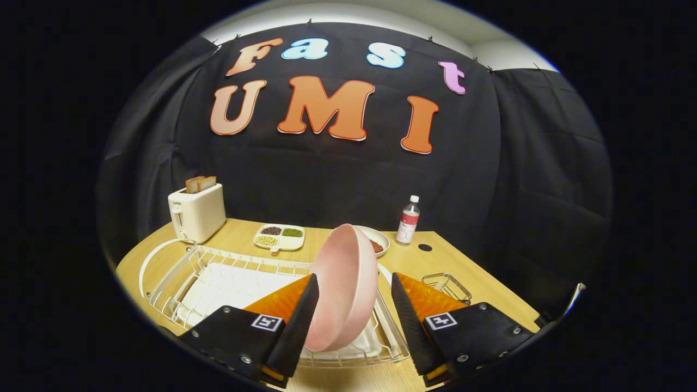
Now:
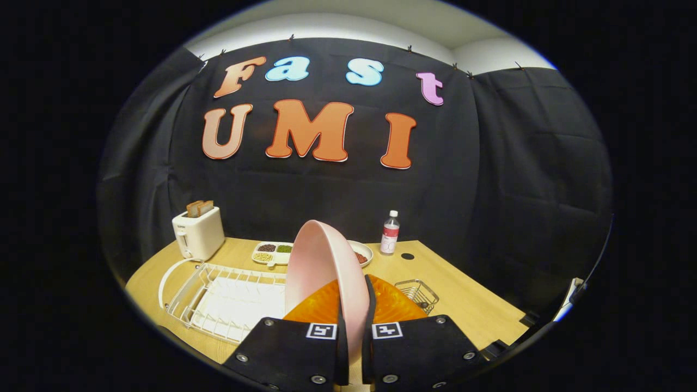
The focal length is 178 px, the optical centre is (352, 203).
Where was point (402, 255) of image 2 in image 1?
[419, 245]
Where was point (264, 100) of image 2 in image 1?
[279, 77]
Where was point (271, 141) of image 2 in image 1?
[285, 116]
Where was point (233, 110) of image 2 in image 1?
[245, 86]
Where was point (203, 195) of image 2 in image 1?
[207, 173]
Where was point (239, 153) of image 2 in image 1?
[249, 129]
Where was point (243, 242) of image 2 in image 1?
[245, 224]
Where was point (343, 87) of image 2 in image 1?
[363, 68]
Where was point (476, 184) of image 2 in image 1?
[495, 177]
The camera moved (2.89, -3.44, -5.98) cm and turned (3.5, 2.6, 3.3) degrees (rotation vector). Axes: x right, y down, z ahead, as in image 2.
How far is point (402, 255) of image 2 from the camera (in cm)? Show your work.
Match in image 1: (419, 245)
Lens distortion: too large to triangulate
Estimated depth ≈ 63.6 cm
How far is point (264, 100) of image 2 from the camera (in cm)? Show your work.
Match in image 1: (279, 77)
Lens distortion: too large to triangulate
Estimated depth ≈ 59.2 cm
